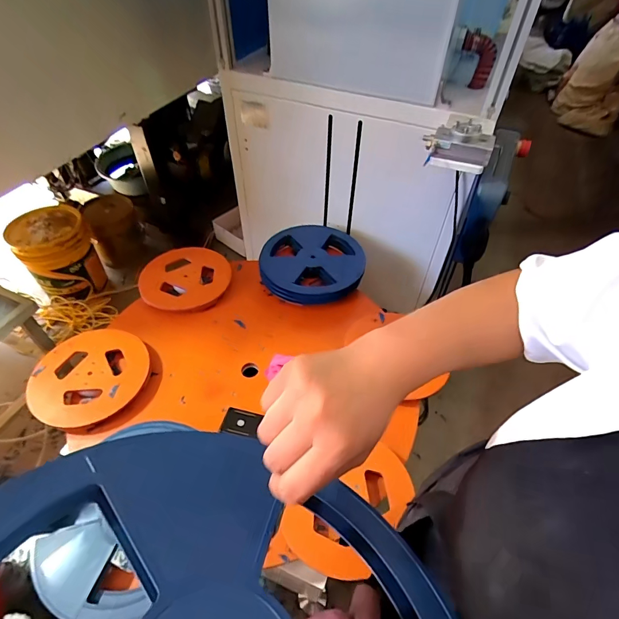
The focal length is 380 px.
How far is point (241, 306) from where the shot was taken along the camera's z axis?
3.556ft

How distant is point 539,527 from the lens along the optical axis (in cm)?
23.2

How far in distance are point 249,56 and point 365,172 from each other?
476mm

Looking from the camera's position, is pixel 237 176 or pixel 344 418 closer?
pixel 344 418

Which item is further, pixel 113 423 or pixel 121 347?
pixel 121 347

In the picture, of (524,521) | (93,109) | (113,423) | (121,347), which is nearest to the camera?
(524,521)

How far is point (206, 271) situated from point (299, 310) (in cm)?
31.6

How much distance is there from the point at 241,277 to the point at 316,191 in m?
0.431

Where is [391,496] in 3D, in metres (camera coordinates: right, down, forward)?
(0.165, 0.376, 0.765)

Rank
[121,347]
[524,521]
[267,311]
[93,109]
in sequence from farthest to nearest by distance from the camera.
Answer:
1. [93,109]
2. [267,311]
3. [121,347]
4. [524,521]

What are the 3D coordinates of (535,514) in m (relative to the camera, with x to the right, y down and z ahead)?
(0.141, 0.128, 0.238)

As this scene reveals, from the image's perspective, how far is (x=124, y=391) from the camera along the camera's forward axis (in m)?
0.917

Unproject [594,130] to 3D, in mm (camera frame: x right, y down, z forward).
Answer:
(1648, -1032, 2203)

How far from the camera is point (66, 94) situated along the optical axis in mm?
1219

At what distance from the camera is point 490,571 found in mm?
245

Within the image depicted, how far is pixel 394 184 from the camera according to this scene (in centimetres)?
129.3

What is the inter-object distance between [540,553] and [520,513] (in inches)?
1.00

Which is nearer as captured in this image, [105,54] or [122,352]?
[122,352]

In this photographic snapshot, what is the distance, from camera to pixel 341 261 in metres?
1.138

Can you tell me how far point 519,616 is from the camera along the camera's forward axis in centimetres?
21.8

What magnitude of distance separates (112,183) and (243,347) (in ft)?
4.247

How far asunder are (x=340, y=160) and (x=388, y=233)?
460 millimetres

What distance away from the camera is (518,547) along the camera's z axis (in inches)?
9.33
